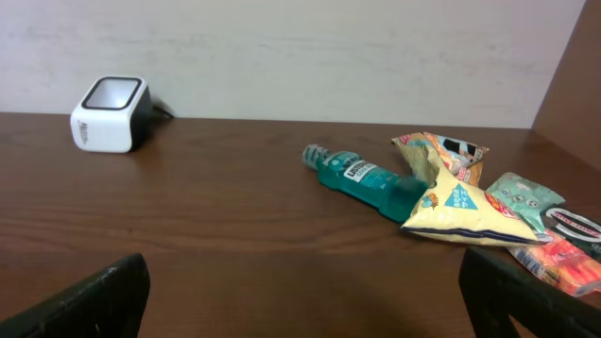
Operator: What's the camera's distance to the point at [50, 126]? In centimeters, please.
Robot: around 53.5 cm
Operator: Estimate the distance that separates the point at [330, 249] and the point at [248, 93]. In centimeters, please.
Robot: around 35.9 cm
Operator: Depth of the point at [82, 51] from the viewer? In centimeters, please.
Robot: around 52.3 cm
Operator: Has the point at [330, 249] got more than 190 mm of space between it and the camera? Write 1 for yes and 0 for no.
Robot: 1
